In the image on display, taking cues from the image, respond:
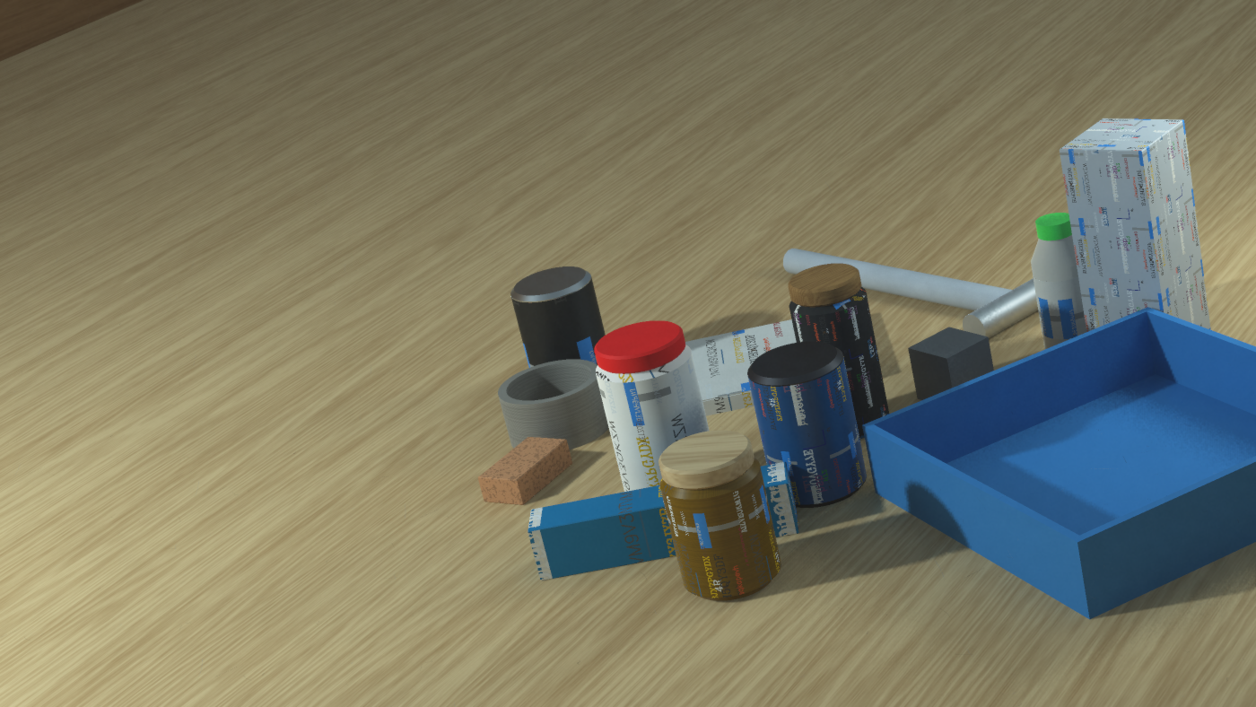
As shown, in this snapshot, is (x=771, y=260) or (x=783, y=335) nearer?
(x=783, y=335)

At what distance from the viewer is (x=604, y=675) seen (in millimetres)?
1484

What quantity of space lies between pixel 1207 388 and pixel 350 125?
1674 millimetres

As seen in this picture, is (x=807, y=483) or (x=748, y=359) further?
(x=748, y=359)

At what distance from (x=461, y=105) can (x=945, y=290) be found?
124.4 centimetres

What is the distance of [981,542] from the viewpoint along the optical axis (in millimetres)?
1515

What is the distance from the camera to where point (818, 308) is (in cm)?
170.0

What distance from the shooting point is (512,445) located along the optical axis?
187.9cm

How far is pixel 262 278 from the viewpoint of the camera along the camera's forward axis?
2.492 m

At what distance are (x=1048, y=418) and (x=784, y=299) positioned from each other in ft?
1.405

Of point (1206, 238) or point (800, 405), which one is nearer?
point (800, 405)

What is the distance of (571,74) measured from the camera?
3060 mm

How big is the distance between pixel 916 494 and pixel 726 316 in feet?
1.671

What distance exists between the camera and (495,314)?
86.86 inches

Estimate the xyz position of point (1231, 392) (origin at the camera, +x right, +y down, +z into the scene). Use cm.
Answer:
(45.9, 3.0, 164.2)

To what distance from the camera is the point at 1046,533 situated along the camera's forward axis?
4.676 ft

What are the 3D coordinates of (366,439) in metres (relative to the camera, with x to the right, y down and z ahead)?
(-0.239, 0.078, 1.972)

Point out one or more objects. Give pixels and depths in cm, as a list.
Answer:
- box (1134,221): 169.2 cm
- bin (1087,459): 161.6 cm
